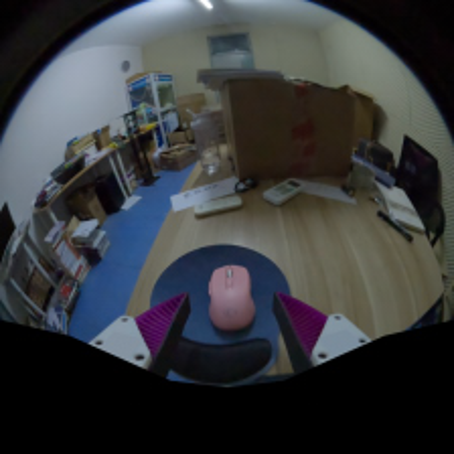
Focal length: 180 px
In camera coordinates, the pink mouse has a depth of 21.2 cm.
